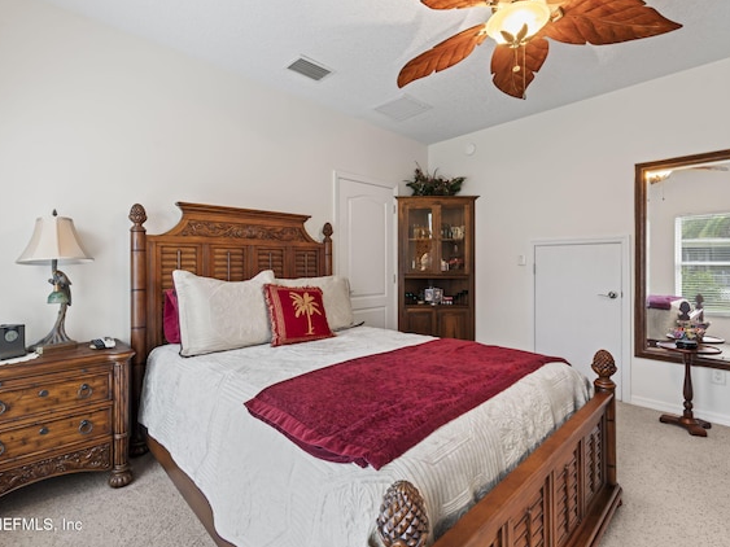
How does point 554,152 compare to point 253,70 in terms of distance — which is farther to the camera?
point 554,152

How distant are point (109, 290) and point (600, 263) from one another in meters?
4.23

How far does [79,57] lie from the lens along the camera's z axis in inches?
93.9

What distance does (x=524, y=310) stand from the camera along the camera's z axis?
4.21 m

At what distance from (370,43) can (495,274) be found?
285cm

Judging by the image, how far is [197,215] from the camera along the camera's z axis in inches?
111

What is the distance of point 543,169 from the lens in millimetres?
4065

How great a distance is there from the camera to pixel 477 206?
4591 mm

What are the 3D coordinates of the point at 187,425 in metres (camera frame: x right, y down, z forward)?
(-0.90, 0.77, 1.86)

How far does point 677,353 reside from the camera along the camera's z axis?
331 centimetres

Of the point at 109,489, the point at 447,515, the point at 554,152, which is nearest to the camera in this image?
the point at 447,515

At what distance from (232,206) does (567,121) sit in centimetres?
343

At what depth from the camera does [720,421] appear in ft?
10.2

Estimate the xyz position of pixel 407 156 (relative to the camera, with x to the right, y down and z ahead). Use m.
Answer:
(0.53, -1.48, 4.73)

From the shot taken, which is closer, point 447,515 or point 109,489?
point 447,515

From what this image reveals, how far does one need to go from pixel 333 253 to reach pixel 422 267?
1266mm

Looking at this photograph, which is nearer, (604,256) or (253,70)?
(253,70)

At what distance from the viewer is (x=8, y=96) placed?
2.14m

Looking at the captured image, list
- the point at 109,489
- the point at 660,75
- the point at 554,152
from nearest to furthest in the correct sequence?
1. the point at 109,489
2. the point at 660,75
3. the point at 554,152

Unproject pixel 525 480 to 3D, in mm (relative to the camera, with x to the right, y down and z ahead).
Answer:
(508, 657, 1198)

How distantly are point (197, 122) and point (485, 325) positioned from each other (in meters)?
3.69

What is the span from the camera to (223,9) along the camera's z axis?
91.5 inches

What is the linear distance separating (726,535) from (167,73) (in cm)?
433
